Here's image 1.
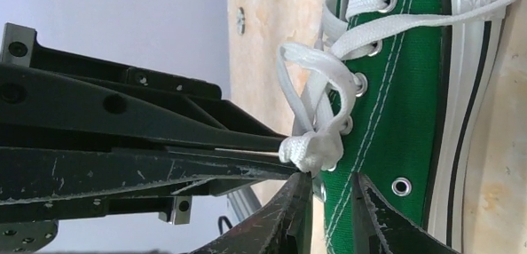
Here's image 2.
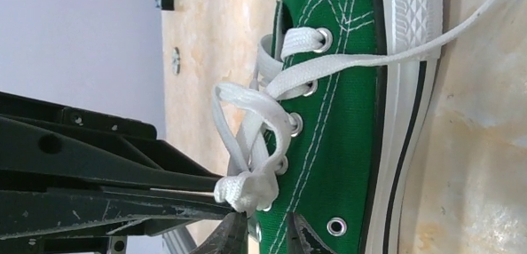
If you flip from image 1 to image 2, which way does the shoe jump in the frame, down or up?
down

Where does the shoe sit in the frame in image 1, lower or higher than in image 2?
higher

